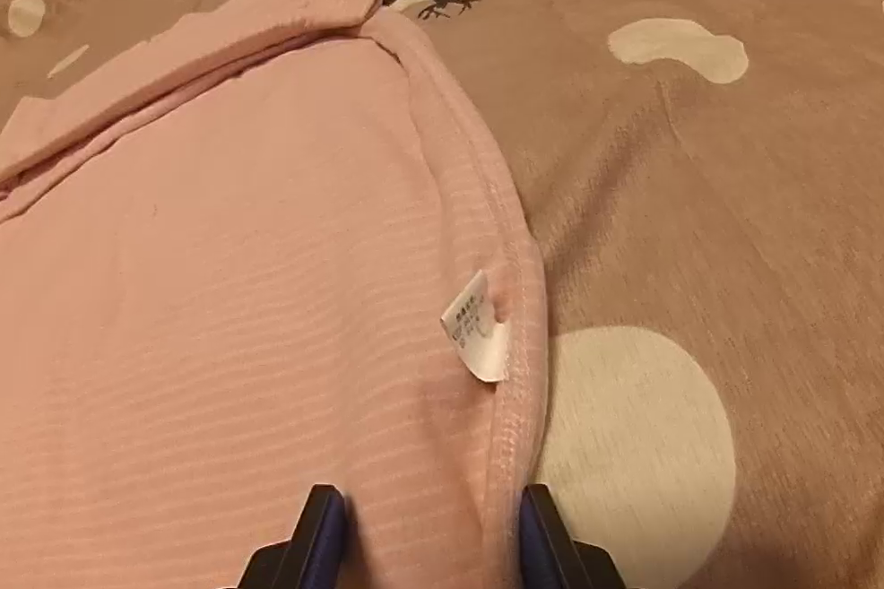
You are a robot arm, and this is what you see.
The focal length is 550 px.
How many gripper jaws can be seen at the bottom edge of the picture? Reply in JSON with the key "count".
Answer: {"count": 2}
Give me a length estimate for the white care label located at column 480, row 328. Use centimetres.
Answer: about 2.3 centimeters
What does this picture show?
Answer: A two-jawed gripper is over a pink striped piece of fabric with a small tag on its seam, lying on a brown cloth with pale patches.
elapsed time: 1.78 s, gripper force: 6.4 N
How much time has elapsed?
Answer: The elapsed time is 1.78 s.
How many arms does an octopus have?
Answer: An octopus has eight arms.
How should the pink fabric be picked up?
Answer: Pinch it gently along the thick seamed edge and lift slowly so it doesn't snag or pull out of shape.
